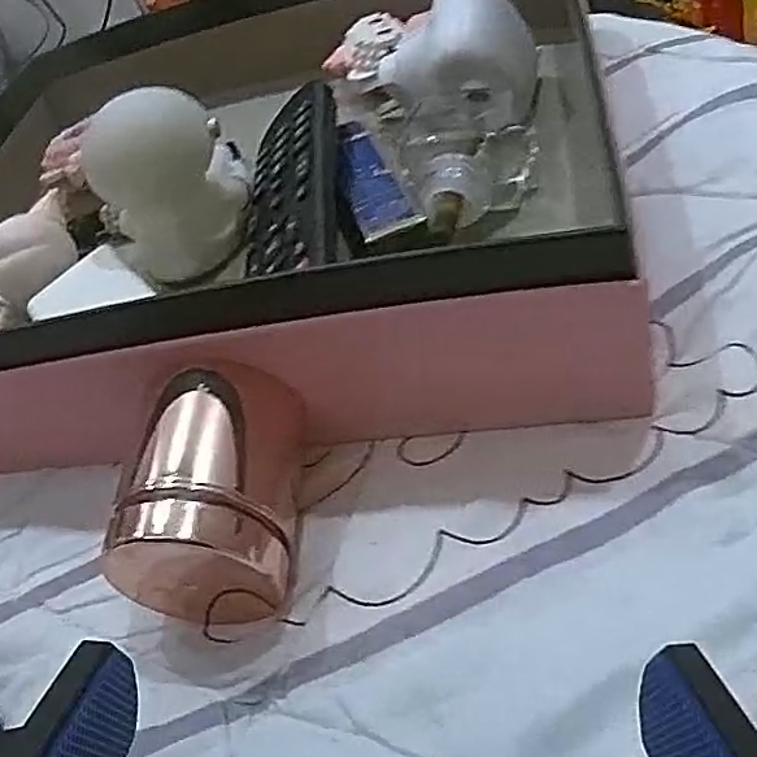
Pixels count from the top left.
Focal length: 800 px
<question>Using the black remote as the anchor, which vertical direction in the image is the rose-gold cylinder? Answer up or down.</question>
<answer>down</answer>
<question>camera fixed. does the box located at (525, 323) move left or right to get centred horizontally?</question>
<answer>left</answer>
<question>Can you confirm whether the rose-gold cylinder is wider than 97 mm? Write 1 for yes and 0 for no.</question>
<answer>0</answer>
